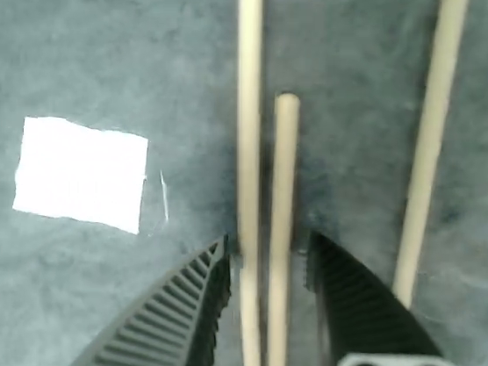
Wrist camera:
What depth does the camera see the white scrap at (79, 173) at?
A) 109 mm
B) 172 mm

A

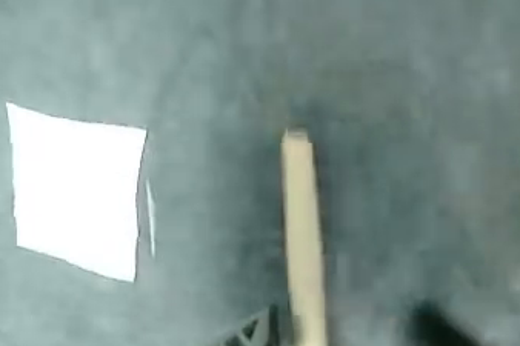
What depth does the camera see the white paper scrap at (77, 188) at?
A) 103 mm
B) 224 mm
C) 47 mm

A

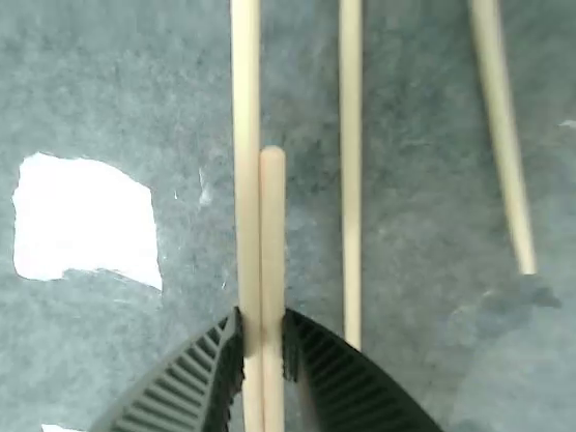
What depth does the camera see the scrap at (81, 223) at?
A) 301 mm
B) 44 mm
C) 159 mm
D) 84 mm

C

